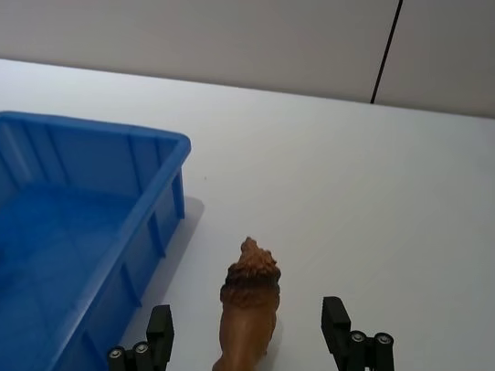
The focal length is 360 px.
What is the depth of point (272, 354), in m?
0.234
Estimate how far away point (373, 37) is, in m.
0.433
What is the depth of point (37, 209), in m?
0.317
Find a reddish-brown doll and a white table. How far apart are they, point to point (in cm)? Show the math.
Reddish-brown doll: pixel (247, 315), depth ≈ 18.9 cm
White table: pixel (403, 183), depth ≈ 36.7 cm
Gap across the image ≈ 18.6 cm
Depth gap = 36.7 − 18.9 = 17.8 cm
Total distance = √(gap across the image² + depth gap²) = √(18.6² + 17.8²) = 25.7 cm
